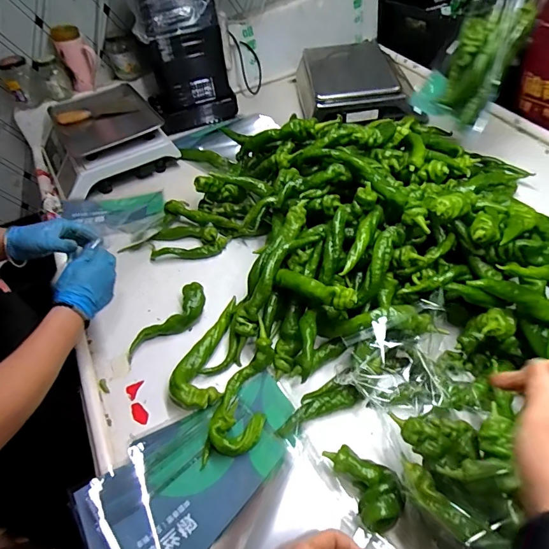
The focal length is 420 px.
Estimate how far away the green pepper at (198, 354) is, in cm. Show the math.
Edges: (229, 302), (211, 405)
Physical span ≈ 17.5 cm
Apparent span = √((229 - 211)² + (405 - 302)²) = 105 px
Distance from the camera = focal length · physical span / apparent span = 420 · 17.5 / 105 = 70.0 cm
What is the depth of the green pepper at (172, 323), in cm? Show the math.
Edges: (203, 287), (129, 363)
Physical span ≈ 19.1 cm
Apparent span = √((203 - 129)² + (363 - 287)²) = 106 px
Distance from the camera = focal length · physical span / apparent span = 420 · 19.1 / 106 = 75.7 cm
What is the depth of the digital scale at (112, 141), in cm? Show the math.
Edges: (46, 163), (159, 115)
Physical span ≈ 33.4 cm
Apparent span = √((159 - 46)² + (163 - 115)²) = 123 px
Distance from the camera = focal length · physical span / apparent span = 420 · 33.4 / 123 = 114.0 cm
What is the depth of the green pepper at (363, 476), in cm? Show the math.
Edges: (343, 445), (391, 528)
Physical span ≈ 12.5 cm
Apparent span = √((391 - 343)² + (528 - 445)²) = 96 px
Distance from the camera = focal length · physical span / apparent span = 420 · 12.5 / 96 = 54.7 cm
